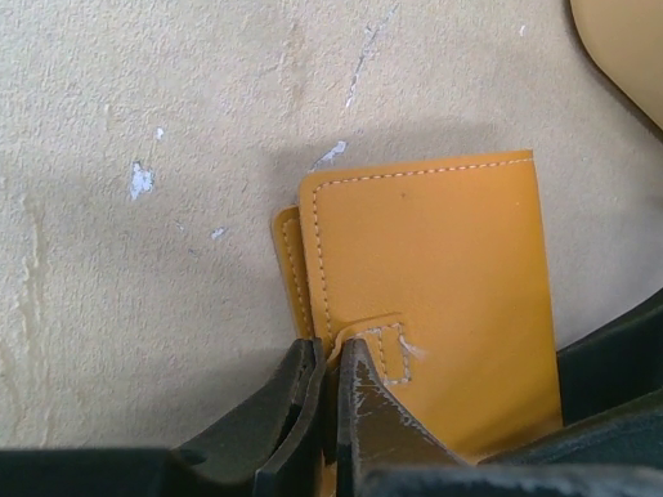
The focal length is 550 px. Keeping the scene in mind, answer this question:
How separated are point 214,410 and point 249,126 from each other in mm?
76

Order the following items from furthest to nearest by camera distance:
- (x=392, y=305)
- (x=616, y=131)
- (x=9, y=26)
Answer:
(x=616, y=131) > (x=392, y=305) > (x=9, y=26)

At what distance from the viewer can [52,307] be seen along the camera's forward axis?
13.0 centimetres

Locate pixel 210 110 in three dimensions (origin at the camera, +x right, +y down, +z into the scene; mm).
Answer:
(-31, -35, 143)

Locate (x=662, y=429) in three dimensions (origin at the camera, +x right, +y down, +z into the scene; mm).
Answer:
(76, 41, 121)

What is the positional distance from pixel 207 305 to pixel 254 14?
0.253 ft

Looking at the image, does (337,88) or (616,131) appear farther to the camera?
(616,131)

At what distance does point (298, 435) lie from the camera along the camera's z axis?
0.268ft

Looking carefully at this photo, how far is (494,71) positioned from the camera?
18.6 centimetres

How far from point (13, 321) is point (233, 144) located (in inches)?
2.59

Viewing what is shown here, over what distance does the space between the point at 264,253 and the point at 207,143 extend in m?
0.032

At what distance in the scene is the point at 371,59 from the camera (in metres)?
0.164

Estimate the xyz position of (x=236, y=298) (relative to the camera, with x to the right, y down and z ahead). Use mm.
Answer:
(-25, 13, 149)

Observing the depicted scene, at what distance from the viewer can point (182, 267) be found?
0.467 feet

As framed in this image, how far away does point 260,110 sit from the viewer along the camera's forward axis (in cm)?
15.0

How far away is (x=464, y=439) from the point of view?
0.159 m

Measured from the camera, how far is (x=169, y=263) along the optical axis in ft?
0.463

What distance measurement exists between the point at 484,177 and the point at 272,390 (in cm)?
8.7

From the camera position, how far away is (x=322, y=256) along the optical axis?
5.68 inches

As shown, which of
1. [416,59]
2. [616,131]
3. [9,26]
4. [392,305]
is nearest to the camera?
[9,26]

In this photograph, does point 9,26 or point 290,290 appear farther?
point 290,290

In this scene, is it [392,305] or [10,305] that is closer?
[10,305]

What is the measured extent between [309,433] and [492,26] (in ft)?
0.507
